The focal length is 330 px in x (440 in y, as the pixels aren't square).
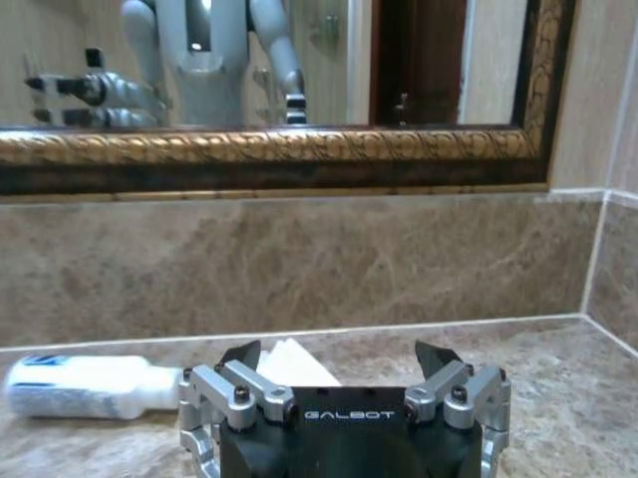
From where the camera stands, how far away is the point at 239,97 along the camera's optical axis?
112.6 cm

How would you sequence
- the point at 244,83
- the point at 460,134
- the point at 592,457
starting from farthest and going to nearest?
the point at 244,83 → the point at 460,134 → the point at 592,457

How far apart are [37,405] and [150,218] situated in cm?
15.4

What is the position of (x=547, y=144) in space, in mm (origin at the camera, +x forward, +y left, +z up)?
(361, -254, 85)

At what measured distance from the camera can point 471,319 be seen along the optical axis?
407 millimetres

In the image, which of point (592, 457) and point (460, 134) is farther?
point (460, 134)

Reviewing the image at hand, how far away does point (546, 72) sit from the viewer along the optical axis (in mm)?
336

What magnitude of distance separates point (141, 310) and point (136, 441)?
0.132 metres

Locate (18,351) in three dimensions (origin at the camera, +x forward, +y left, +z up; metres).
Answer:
(0.359, 0.338, -0.088)

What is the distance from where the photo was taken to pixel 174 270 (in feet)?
1.184

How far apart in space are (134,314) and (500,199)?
1.424ft

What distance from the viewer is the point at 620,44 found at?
1.191 feet

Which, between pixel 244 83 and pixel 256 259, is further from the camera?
pixel 244 83

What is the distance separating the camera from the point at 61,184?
330 millimetres

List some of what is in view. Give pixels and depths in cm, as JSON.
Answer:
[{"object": "sachet", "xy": [291, 360], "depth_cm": 29.7}, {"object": "tube", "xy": [90, 387], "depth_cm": 26.8}]

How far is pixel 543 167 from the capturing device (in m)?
0.371

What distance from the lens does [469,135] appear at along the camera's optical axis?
344mm

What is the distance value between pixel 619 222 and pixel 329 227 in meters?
0.336
